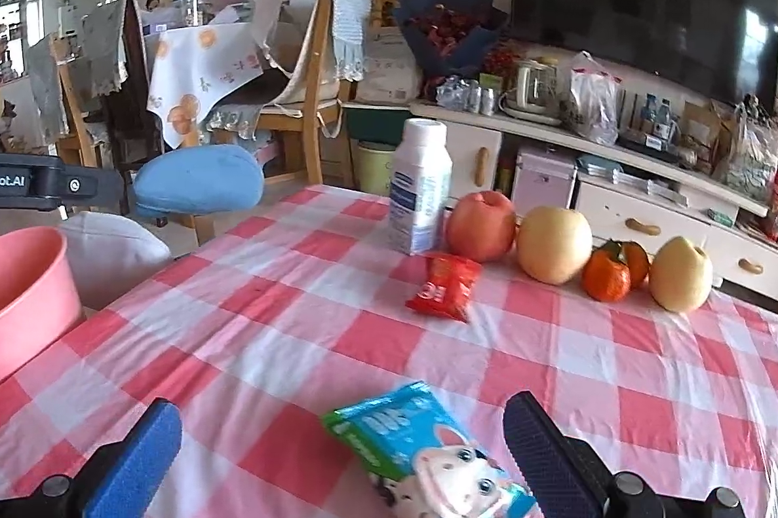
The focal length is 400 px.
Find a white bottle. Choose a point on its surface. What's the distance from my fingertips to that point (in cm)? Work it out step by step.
Where the fingertips would meet: at (345, 397), depth ≈ 12.9 cm
White bottle: at (421, 165), depth ≈ 35.9 cm
Forward = object depth - fingertip depth = 35.9 - 12.9 = 23.0 cm
Right of the fingertips ≈ 7.4 cm
Down from the fingertips ≈ -15.0 cm
Straight-line distance = √(forward² + right² + down²) = √(23.0² + 7.4² + (-15.0)²) = 28.4 cm
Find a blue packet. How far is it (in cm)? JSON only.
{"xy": [451, 496], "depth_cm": 16.7}
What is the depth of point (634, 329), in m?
0.307
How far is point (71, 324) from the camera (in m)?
0.320
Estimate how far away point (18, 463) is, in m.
0.182
